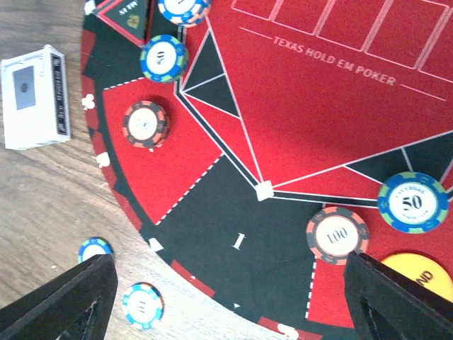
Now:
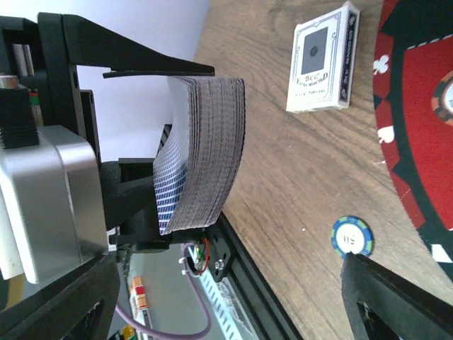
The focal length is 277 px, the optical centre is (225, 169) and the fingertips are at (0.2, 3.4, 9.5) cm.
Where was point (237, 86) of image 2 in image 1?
out of view
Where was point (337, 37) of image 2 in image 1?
[44, 75]
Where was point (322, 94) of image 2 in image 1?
[41, 129]
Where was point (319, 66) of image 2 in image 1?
[32, 102]
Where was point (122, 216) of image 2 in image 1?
out of view
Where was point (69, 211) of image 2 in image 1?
out of view
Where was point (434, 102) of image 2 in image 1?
[124, 131]
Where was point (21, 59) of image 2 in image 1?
out of view
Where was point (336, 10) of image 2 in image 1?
[38, 51]
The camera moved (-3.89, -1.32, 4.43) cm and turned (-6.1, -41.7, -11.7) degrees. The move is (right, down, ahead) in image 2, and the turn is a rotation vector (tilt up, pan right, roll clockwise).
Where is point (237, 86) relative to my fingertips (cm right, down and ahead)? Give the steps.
In image 1: out of view, so can't triangulate
Depth ≈ 10.1 cm
Right of the camera = (x - centre x) * depth / focal length = (237 - 225) * 10.1 / 277 = 0.4 cm
Down from the camera = (y - centre y) * depth / focal length = (86 - 169) * 10.1 / 277 = -3.0 cm
Offset = (right, down, depth) - fingertips = (0.4, -3.0, 10.1) - (0.2, 3.4, 9.5) = (0.2, -6.4, 0.6) cm
Between the fingers? no
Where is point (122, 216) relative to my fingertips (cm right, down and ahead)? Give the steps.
In image 1: out of view, so can't triangulate
Depth ≈ 15.4 cm
Right of the camera = (x - centre x) * depth / focal length = (122 - 225) * 15.4 / 277 = -5.7 cm
Down from the camera = (y - centre y) * depth / focal length = (216 - 169) * 15.4 / 277 = 2.6 cm
Offset = (right, down, depth) - fingertips = (-5.7, 2.6, 15.4) - (0.2, 3.4, 9.5) = (-5.9, -0.8, 5.9) cm
Between the fingers? no
